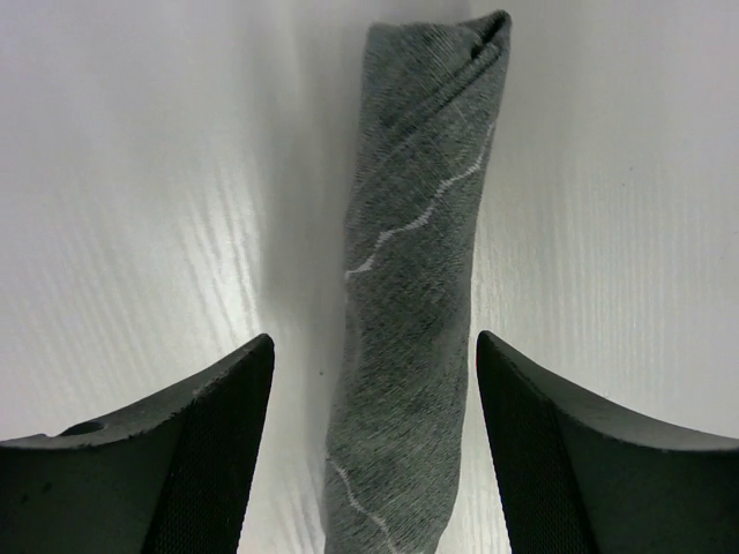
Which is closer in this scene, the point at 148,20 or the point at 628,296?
the point at 148,20

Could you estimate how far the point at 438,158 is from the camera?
0.427 feet

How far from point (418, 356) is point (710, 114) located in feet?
0.484

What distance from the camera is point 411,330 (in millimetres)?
147

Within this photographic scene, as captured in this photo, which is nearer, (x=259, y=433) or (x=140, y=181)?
(x=259, y=433)

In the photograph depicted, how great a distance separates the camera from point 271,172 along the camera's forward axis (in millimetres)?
164

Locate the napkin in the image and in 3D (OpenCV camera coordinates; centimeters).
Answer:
[410,312], at (1.1, 1.1, 14.5)

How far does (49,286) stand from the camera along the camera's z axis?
16.8 cm

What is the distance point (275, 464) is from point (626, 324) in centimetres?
17.0

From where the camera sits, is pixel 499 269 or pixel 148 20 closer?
pixel 148 20

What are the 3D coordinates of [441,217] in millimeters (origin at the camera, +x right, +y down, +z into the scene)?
(20, -18, 136)

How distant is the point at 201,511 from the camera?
0.088m

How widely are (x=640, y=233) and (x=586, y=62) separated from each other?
7.3 centimetres

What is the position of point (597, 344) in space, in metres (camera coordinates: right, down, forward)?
(0.100, 0.030, 0.203)

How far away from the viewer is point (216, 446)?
0.314 ft

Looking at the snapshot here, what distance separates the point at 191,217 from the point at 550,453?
141 millimetres

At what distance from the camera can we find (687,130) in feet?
0.572

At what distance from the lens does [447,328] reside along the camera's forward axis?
5.87 inches
